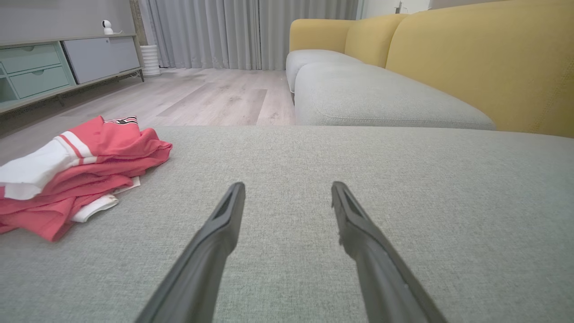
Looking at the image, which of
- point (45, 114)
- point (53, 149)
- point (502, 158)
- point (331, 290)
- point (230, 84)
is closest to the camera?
point (331, 290)

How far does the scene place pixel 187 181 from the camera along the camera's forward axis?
9.96 inches

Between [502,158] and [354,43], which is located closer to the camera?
[502,158]

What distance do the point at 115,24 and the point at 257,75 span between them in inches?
67.81

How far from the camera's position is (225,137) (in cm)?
36.9

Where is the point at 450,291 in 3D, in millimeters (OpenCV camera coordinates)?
(117, 87, 154)

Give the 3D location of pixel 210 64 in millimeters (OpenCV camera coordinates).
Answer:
(-1226, -1692, 3439)

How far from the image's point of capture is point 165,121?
1.446 meters

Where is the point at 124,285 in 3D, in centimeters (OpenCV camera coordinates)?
(-12.0, 8.4, 15.6)

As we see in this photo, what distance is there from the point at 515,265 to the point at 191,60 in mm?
4084

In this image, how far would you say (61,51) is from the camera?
150.7cm

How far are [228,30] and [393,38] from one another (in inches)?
105.11

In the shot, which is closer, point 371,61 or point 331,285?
point 331,285

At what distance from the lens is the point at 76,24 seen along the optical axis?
1.957 m

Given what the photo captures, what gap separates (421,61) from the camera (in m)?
1.090

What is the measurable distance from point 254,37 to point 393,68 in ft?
8.417

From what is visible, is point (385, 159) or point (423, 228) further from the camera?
point (385, 159)

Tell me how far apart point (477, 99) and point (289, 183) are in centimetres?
87.5

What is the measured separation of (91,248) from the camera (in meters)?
0.180

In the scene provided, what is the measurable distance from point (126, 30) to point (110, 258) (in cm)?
355.6

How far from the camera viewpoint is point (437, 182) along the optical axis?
0.821 ft

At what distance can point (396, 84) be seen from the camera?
32.58 inches

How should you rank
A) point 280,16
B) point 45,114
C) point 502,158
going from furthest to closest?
point 280,16, point 45,114, point 502,158
